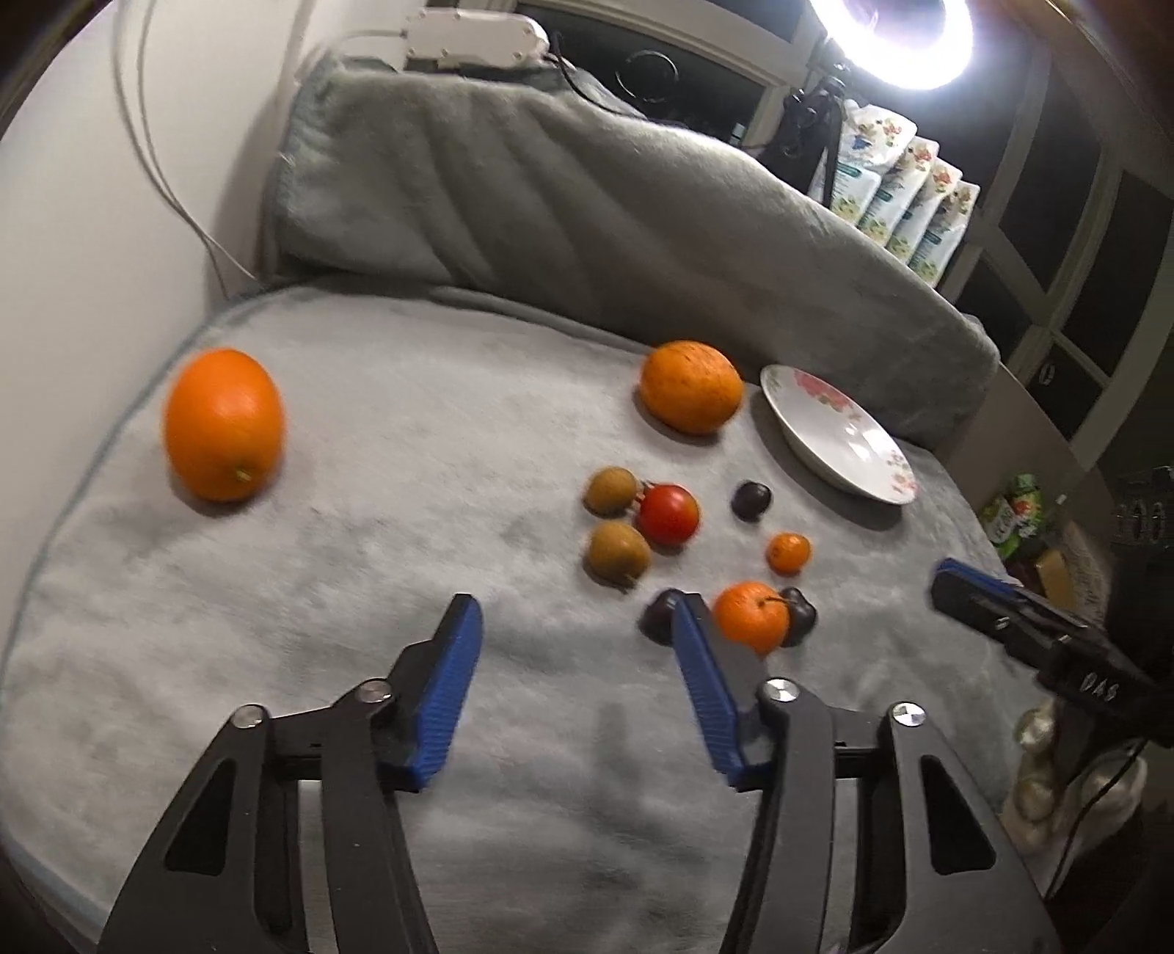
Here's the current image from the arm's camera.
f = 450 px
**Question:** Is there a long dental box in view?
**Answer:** no

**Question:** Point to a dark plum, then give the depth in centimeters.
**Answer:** [751, 501], 26 cm

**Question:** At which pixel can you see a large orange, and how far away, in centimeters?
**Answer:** [223, 424], 14 cm

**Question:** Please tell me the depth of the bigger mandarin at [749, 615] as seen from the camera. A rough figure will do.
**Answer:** 18 cm

